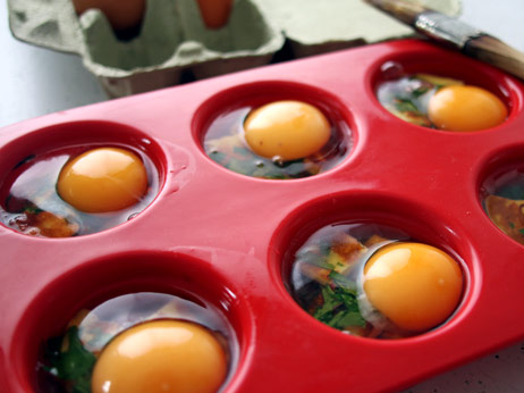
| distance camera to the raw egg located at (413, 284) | 31.1 cm |
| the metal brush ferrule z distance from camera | 40.6 cm |
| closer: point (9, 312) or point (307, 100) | Point (9, 312) |
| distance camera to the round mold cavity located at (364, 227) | 34.1 cm |
